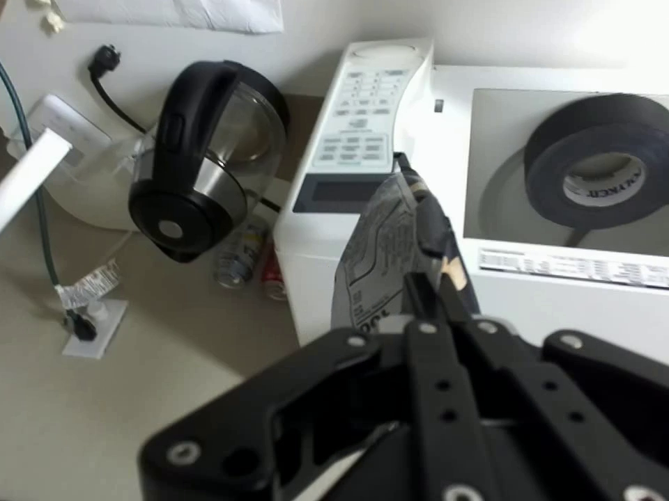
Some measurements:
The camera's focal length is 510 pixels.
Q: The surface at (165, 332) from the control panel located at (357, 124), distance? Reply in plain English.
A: Straight line: 49.9 cm.
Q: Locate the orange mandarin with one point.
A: I can't see the orange mandarin here.
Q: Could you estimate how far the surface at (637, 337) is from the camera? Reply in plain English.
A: The surface at (637, 337) sits about 39.2 cm away.
